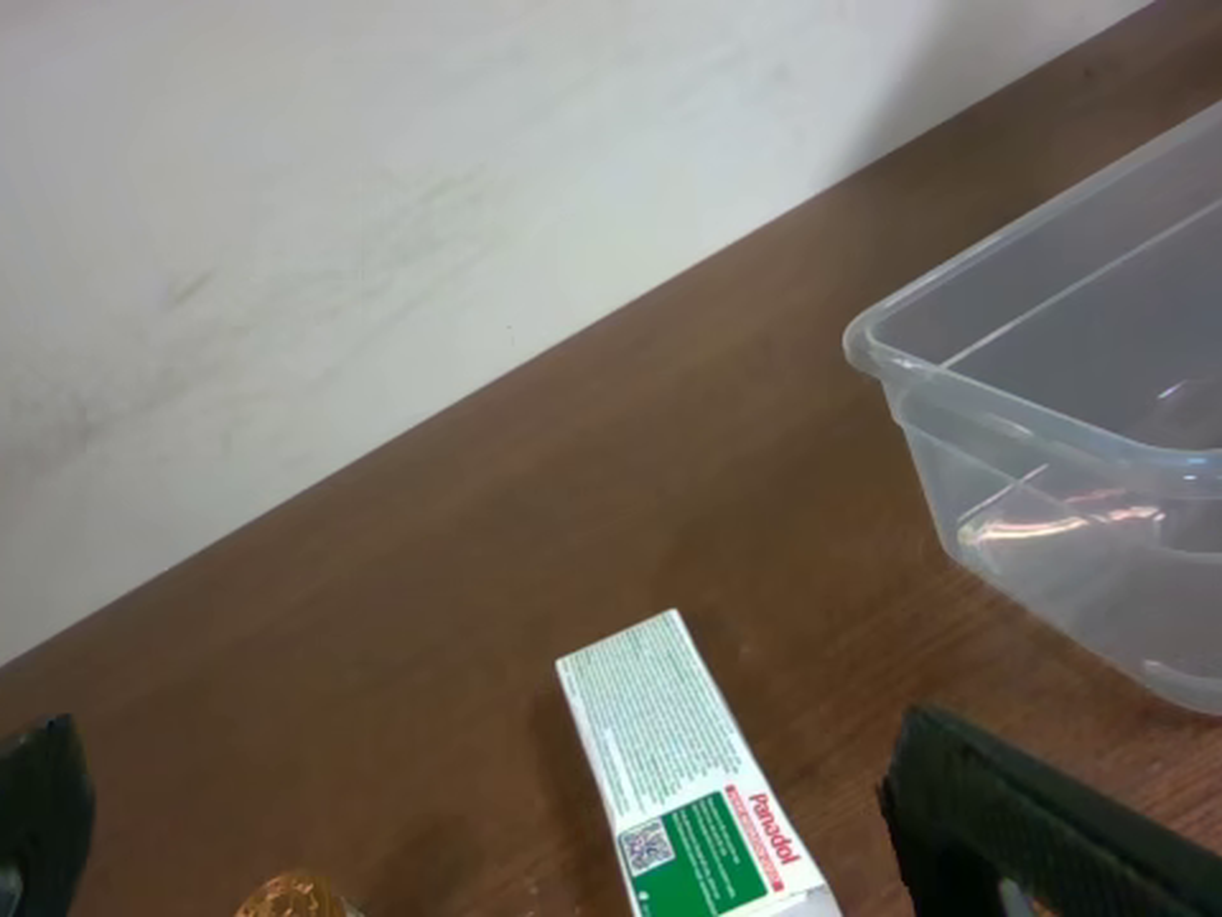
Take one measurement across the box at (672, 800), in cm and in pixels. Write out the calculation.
Physical span ≈ 4.7 cm
Edges: (611, 831), (752, 760)
Span in the image = √((752 − 611)² + (831 − 760)²) = 158 px
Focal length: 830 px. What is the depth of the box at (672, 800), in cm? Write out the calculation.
Depth = focal length × physical span / span in the image = 830 × 4.7 / 158 = 24.7 cm
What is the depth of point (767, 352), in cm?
49.0
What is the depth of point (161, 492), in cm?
61.4
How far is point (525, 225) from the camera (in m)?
0.603
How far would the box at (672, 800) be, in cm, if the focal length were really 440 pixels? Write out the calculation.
Depth = focal length × physical span / span in the image = 440 × 4.7 / 158 = 13.1 cm
